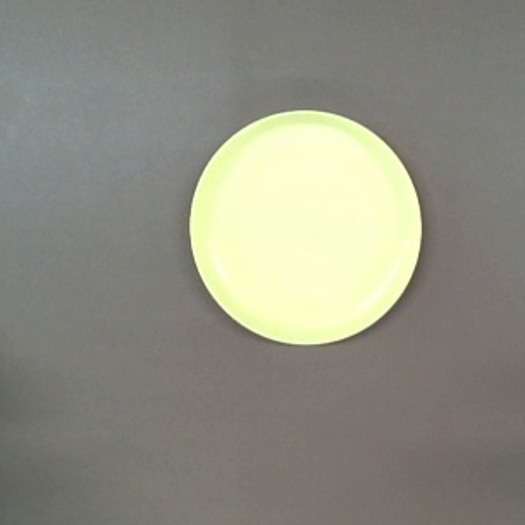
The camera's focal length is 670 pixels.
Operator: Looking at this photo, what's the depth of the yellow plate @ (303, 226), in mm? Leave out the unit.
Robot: 541
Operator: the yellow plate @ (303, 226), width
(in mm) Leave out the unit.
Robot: 185
